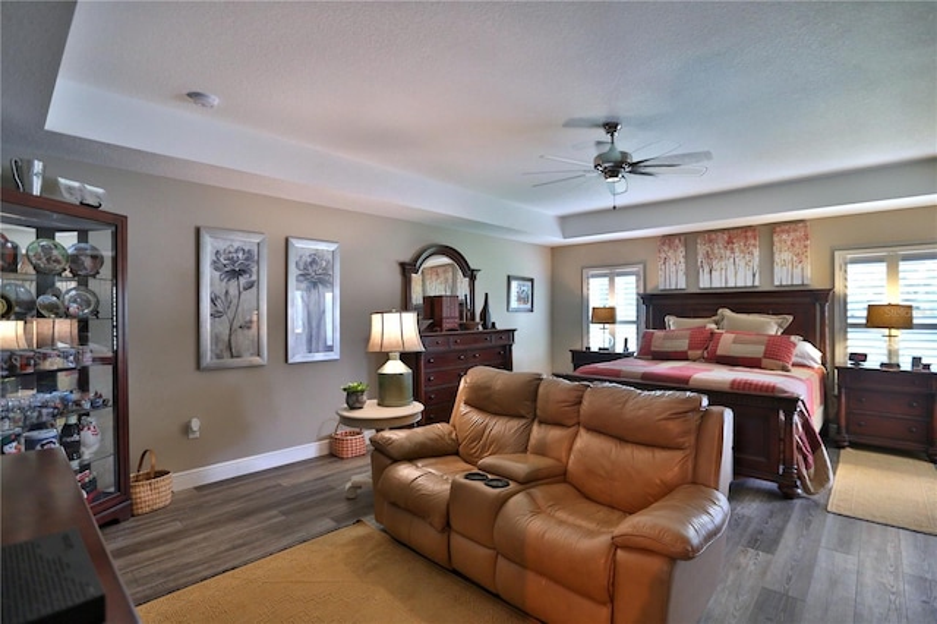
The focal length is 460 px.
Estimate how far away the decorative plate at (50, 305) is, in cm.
294.5
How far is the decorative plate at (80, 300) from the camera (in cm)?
308.8
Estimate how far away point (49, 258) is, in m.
2.926
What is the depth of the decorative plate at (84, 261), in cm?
308.6
